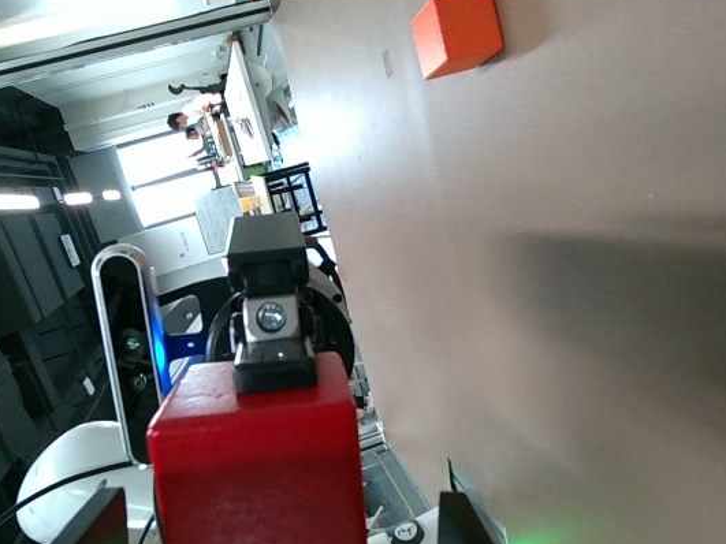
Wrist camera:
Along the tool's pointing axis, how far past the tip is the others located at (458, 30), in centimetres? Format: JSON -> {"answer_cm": 26.0}
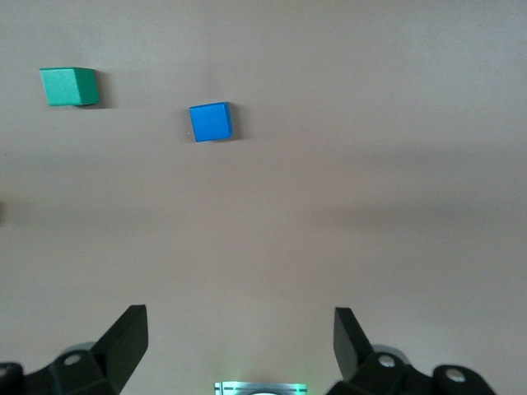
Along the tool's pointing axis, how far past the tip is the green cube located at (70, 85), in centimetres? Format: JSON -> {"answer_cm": 29.7}
